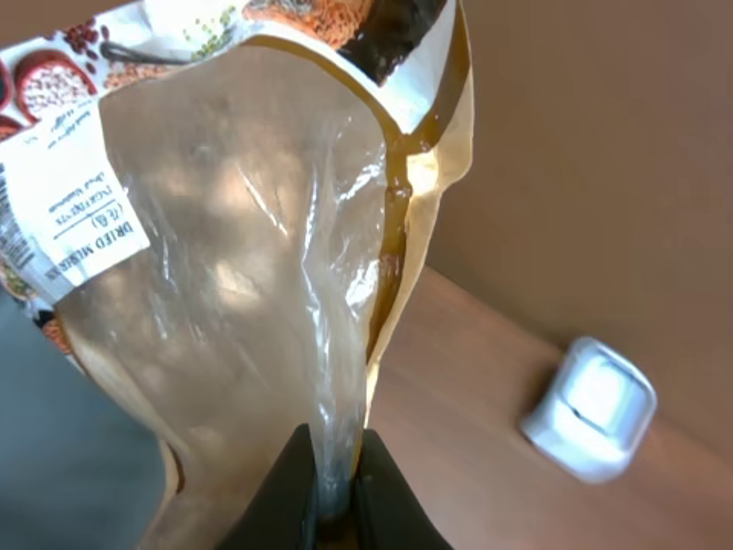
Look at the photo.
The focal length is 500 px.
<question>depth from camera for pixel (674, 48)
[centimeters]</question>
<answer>40 centimeters</answer>
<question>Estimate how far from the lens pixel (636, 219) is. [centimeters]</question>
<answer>52 centimeters</answer>
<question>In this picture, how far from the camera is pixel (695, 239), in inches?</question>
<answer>20 inches</answer>
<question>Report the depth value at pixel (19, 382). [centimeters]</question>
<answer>45 centimeters</answer>
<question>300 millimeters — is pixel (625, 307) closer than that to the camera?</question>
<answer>no</answer>
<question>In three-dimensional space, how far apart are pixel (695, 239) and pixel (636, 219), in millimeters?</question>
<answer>55 millimeters</answer>
